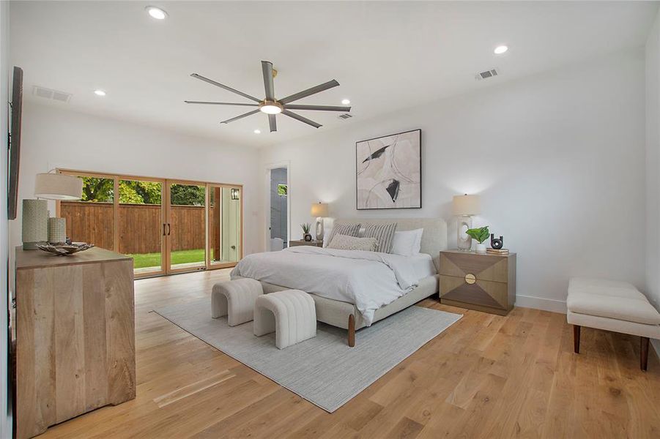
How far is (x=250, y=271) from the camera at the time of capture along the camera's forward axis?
3.88m

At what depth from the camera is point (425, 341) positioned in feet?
9.32

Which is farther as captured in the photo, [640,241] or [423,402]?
[640,241]

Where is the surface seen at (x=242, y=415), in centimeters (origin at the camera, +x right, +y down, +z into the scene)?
(-52, 116, 180)

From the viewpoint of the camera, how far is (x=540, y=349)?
267 centimetres

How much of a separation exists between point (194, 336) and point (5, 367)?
4.91 ft

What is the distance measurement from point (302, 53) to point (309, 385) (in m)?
3.16

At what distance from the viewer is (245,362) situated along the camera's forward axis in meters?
2.43

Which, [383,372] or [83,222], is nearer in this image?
[383,372]

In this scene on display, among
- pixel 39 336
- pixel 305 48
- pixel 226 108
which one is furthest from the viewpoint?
pixel 226 108

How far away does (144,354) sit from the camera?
2594mm

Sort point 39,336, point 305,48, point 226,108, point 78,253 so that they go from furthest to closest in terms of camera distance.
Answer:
1. point 226,108
2. point 305,48
3. point 78,253
4. point 39,336

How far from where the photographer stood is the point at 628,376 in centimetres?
221

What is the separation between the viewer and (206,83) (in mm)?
3992

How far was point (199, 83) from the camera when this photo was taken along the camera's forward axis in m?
3.99

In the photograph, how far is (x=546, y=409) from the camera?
1.85 m

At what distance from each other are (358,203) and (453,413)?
4.10 m

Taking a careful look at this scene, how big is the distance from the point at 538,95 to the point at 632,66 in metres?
0.83

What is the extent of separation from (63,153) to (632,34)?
765 centimetres

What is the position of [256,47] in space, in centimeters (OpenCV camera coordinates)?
(-76, -179, 316)

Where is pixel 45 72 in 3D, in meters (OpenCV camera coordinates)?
(-3.43, -1.78, 3.65)

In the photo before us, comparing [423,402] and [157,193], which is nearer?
[423,402]

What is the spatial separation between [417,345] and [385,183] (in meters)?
3.07
